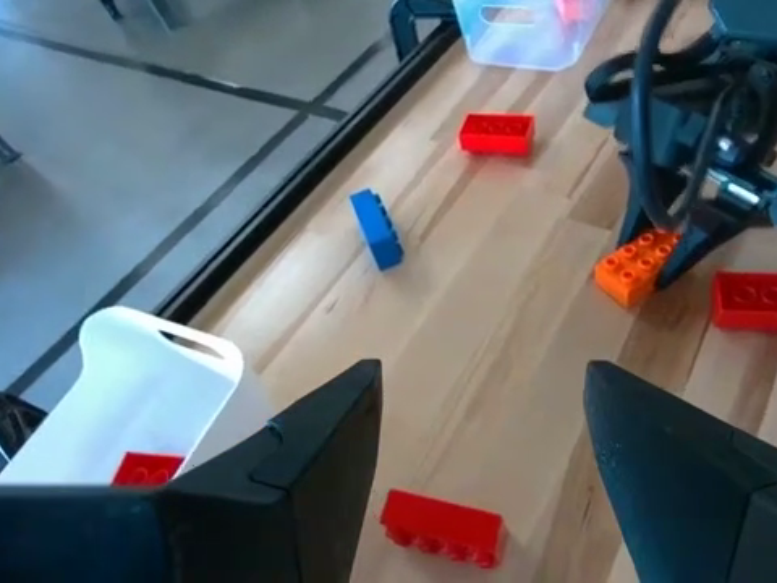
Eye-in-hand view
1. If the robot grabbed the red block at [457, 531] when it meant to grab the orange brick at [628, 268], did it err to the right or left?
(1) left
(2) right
(1)
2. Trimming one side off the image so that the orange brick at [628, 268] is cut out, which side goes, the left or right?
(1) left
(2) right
(2)
